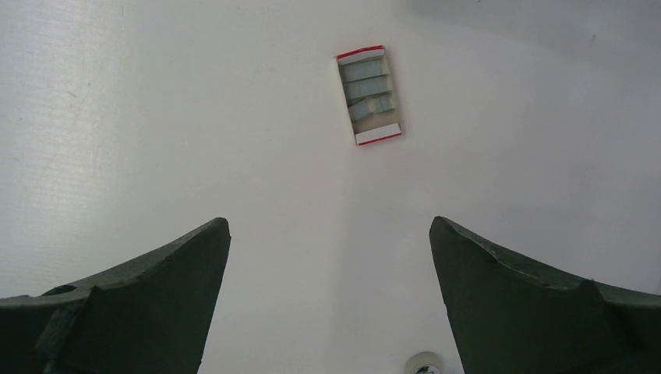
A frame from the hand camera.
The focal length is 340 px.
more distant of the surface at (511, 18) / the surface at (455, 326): the surface at (511, 18)
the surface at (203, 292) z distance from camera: 118 mm
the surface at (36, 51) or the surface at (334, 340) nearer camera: the surface at (36, 51)
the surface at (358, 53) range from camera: 251 mm
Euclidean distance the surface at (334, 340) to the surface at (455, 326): 204 mm
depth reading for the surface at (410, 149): 276 mm
